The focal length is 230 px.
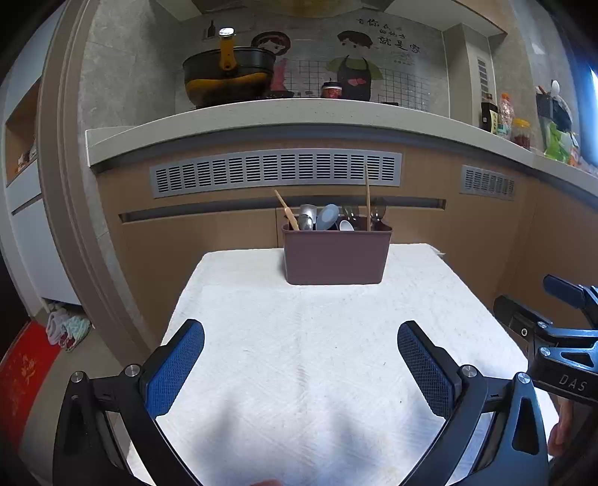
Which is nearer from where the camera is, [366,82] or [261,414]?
[261,414]

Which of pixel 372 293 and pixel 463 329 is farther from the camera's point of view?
pixel 372 293

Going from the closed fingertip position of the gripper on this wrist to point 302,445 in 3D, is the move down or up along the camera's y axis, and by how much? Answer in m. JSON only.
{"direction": "down", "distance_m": 0.154}

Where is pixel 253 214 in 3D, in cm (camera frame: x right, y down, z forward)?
(-10.5, -8.6, 50.8)

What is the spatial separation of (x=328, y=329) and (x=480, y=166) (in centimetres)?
59.3

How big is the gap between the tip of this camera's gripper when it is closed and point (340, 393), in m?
0.160

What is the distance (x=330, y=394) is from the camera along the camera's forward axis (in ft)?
0.726

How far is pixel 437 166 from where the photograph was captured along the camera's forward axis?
46.3cm

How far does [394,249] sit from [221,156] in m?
0.448

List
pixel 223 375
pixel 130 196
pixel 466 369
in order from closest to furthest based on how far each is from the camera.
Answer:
pixel 466 369, pixel 223 375, pixel 130 196

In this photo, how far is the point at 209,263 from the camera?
470 mm

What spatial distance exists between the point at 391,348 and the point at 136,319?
2.476ft

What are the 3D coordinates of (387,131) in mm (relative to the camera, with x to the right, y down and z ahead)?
(191, -264, 427)

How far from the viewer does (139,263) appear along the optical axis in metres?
0.549

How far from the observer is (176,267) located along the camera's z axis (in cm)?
56.0

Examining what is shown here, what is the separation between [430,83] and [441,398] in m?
1.304

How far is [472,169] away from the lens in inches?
18.21

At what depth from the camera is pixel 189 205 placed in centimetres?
49.5

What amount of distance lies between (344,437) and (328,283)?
267 mm

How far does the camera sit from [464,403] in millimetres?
47

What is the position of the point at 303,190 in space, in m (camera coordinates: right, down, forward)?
(0.008, -0.135, 0.486)

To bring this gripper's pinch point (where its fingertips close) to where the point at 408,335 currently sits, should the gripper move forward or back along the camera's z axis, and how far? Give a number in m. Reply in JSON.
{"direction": "back", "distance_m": 0.035}

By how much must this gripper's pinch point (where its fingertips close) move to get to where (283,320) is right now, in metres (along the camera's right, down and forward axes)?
(-0.024, 0.066, 0.200)

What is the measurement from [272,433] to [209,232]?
45.4 cm

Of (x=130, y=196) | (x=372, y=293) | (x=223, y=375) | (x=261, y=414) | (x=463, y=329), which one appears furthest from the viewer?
(x=130, y=196)

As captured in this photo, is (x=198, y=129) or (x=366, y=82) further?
(x=366, y=82)

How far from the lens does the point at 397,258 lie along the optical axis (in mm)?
484
